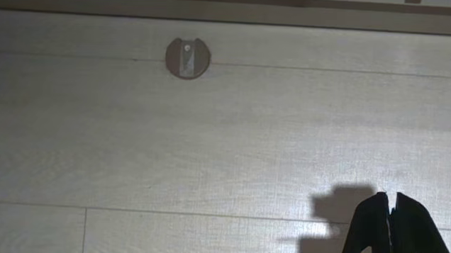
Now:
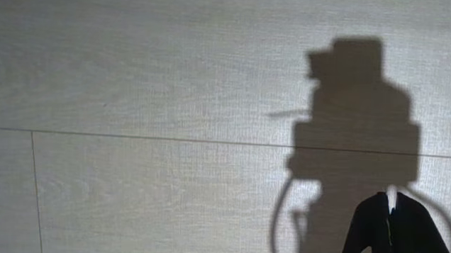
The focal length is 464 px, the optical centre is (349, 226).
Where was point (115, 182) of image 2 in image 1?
[150, 250]
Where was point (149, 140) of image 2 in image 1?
[182, 215]
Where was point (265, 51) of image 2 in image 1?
[282, 145]
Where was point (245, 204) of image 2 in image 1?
out of view
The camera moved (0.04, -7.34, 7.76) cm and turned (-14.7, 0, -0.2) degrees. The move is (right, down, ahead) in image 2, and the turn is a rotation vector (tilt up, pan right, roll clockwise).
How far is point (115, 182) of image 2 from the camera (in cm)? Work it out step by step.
In image 1: (150, 250)
Lens distortion: small
Without the rotation = (150, 250) rotated by (14.7, 0, 0.2) degrees = (146, 129)
Disparity in y = 129 − 182 = -53 px
Pixels from centre = 129 − 226 = -97 px
Depth = (focal length × move down − pixels from centre × move ahead) / disparity = (464 × (-7.34) − (-97) × 7.76) / (-53) = (-3405.76 − (-752.72)) / (-53) = -2653.04 / (-53) = 50.1 cm
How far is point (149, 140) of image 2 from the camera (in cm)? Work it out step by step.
In image 1: (182, 215)
Lens distortion: small
Without the rotation = (182, 215) rotated by (14.7, 0, 0.2) degrees = (175, 92)
Disparity in y = 92 − 140 = -48 px
Pixels from centre = 92 − 226 = -134 px
Depth = (focal length × move down − pixels from centre × move ahead) / disparity = (464 × (-7.34) − (-134) × 7.76) / (-48) = (-3405.76 − (-1039.84)) / (-48) = -2365.92 / (-48) = 49.3 cm
